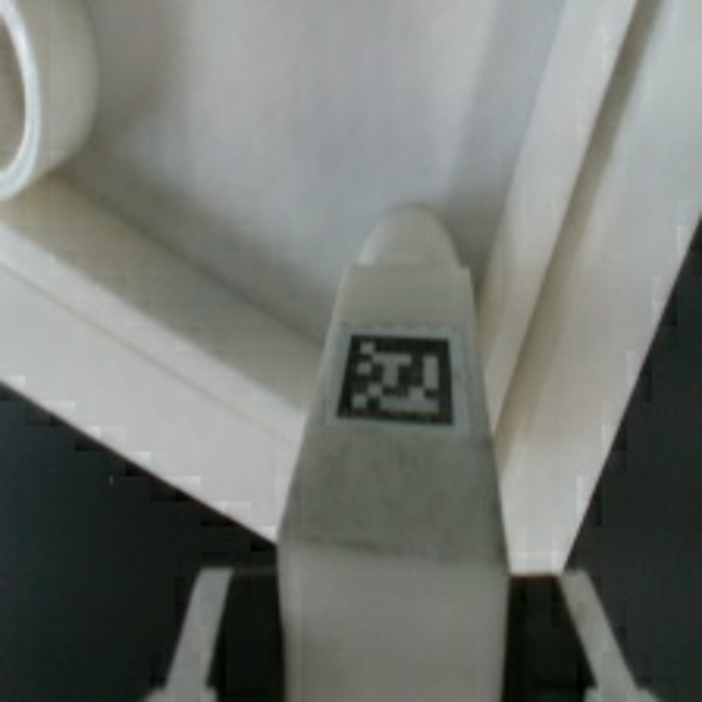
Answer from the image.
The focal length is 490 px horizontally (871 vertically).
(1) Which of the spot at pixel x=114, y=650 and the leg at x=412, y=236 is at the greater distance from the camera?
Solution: the spot at pixel x=114, y=650
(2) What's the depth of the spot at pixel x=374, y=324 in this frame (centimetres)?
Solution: 9.4 centimetres
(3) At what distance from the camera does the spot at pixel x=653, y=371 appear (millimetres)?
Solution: 149 millimetres
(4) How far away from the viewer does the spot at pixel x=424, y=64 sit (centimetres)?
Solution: 13.4 centimetres
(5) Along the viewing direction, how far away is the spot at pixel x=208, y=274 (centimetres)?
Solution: 15.4 centimetres
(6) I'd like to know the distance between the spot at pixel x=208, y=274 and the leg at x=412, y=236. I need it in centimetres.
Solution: 6.4 centimetres
